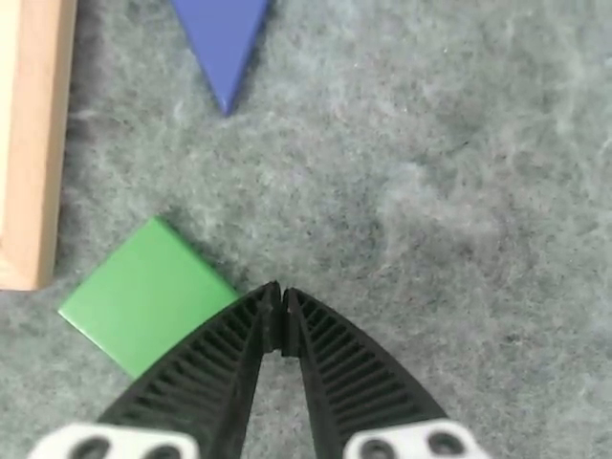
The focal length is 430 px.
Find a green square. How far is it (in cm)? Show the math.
Location: (144, 297)
Opposite edges: (101, 348), (195, 255)
Apparent size = sqrt((195 - 101)^2 + (348 - 255)^2) = 132 px
True size ≈ 3.4 cm
Depth = focal length * true size / apparent size = 430 * 3.4 / 132 = 11.1 cm
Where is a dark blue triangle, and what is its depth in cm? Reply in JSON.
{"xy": [222, 32], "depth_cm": 11.6}
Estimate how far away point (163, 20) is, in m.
0.121
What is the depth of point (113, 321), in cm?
11.3
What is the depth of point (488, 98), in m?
0.133
